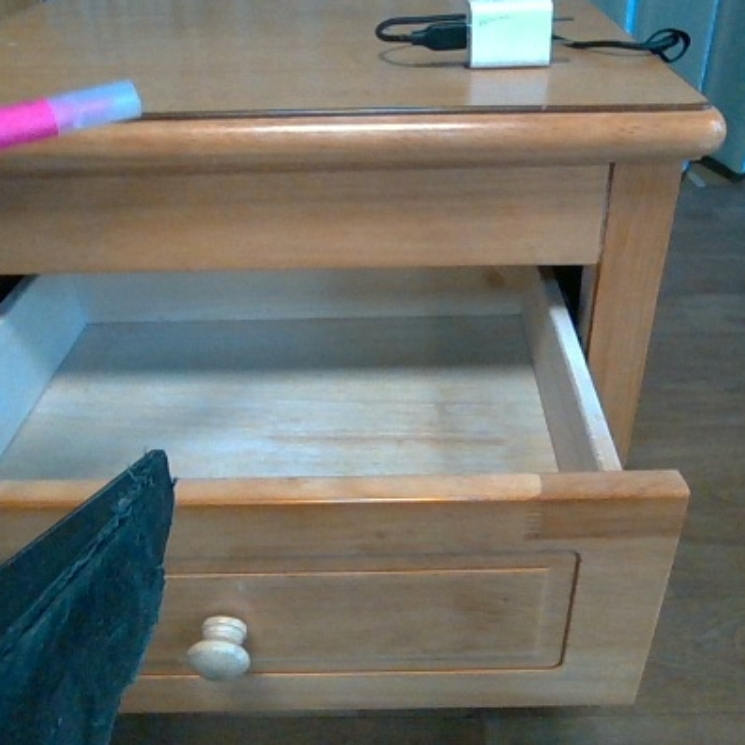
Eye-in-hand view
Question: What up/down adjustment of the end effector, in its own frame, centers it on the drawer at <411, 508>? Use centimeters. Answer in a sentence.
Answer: The gripper's vertical error to the drawer at <411, 508>, expressed in its own frame, is 13.5 cm down.

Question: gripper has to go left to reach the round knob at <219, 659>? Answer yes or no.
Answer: Yes.

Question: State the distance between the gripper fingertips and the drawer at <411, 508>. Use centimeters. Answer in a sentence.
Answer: The distance from the fingertips to the drawer at <411, 508> is 18.4 cm.

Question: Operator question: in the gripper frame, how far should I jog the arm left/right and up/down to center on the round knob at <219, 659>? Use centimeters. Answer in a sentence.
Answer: The sideways and vertical offset from the gripper's axis to the round knob at <219, 659> is 8.2 cm to the left and 19.8 cm down.

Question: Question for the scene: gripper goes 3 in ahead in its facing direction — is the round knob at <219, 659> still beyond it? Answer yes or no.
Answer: Yes.

